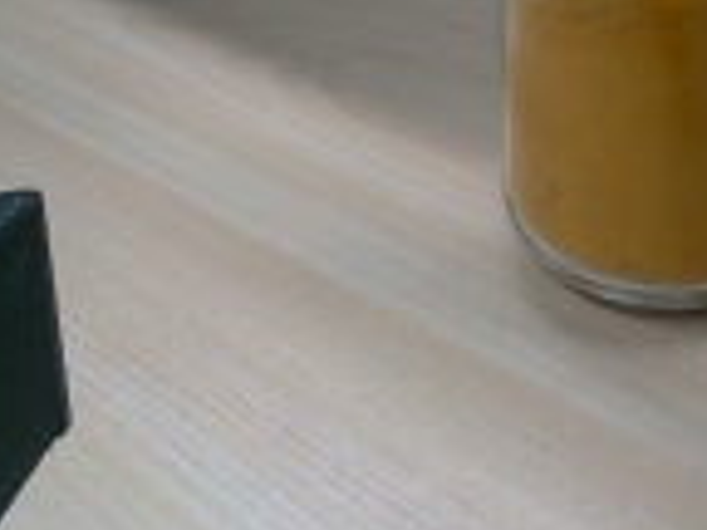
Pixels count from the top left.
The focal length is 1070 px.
Query: how far apart the surface at [198, 22] and the surface at [306, 130]
Use inches. Round it. Don't use digits.
Result: four inches
Query: Which is at less depth: the surface at [478, 301] or the surface at [419, 493]?
Result: the surface at [419, 493]
Query: how far is it the surface at [301, 458] to the surface at [419, 493]
Use inches. Round it. Don't use digits.
Result: one inch
Query: distance from camera to the surface at [621, 468], in inches? Round it. Don't use digits.
Result: nine inches
Query: Which is closer to where the photo was taken from, the surface at [306, 130] or the surface at [301, 458]?
Result: the surface at [301, 458]
Query: Would the surface at [198, 22] be more than 9 inches from the camera in this shot?
Result: yep
